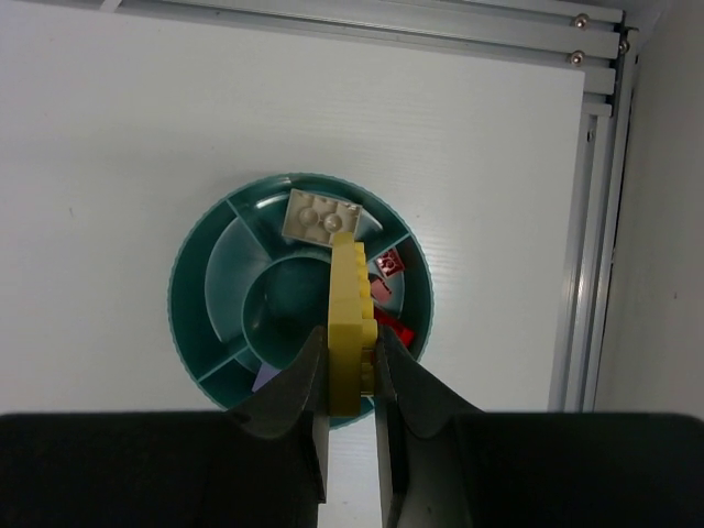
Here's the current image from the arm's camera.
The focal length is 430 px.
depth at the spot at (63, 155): 12.1 in
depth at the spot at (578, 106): 13.7 in
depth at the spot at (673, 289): 13.2 in
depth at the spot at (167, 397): 13.1 in
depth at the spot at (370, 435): 13.9 in
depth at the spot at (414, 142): 13.2 in
